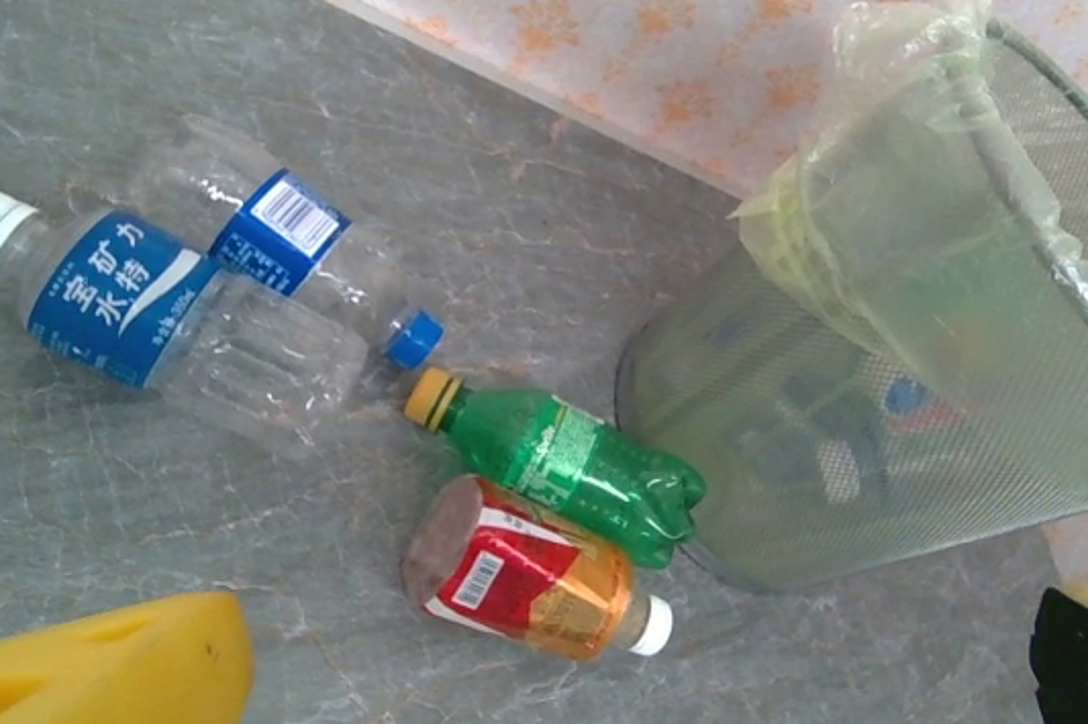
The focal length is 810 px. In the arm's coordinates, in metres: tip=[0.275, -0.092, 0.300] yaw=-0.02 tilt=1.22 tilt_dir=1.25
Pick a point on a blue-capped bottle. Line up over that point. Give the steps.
Blue-capped bottle: pixel (215, 188)
Spot straight below the gripper: below the image
Gap right in the image ≈ -0.059 m
Gap up in the image ≈ 0.243 m
Image right, in the arm's axes = (cos(yaw), sin(yaw)) = (cos(-0.02), sin(-0.02)) = (1.000, -0.020)
Image up, in the arm's axes = (-sin(yaw), cos(yaw)) = (0.020, 1.000)
Move = gap right × image right + gap up × image up = -0.059 × (1.000, -0.020) + 0.243 × (0.020, 1.000) = (-0.054, 0.244) m
Target = tip + move = (0.275, -0.092) + (-0.054, 0.244) = (0.221, 0.152) m
Distance to move = √((-0.054)² + 0.244²) = 0.250 m
Lined up already (within 0.02 m)? 0.250 ≥ 0.02, so no
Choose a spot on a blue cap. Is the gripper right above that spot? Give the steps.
Blue cap: pixel (419, 335)
Spot straight below the gripper: below the image
Gap right in the image ≈ 0.054 m
Gap up in the image ≈ 0.220 m
Image right, in the arm's axes = (cos(yaw), sin(yaw)) = (cos(-0.02), sin(-0.02)) = (1.000, -0.020)
Image up, in the arm's axes = (-sin(yaw), cos(yaw)) = (0.020, 1.000)
Move = gap right × image right + gap up × image up = 0.054 × (1.000, -0.020) + 0.220 × (0.020, 1.000) = (0.058, 0.219) m
Target = tip + move = (0.275, -0.092) + (0.058, 0.219) = (0.333, 0.127) m
Distance to move = √(0.058² + 0.219²) = 0.227 m
Lined up (within 0.02 m)? 0.227 ≥ 0.02, so no
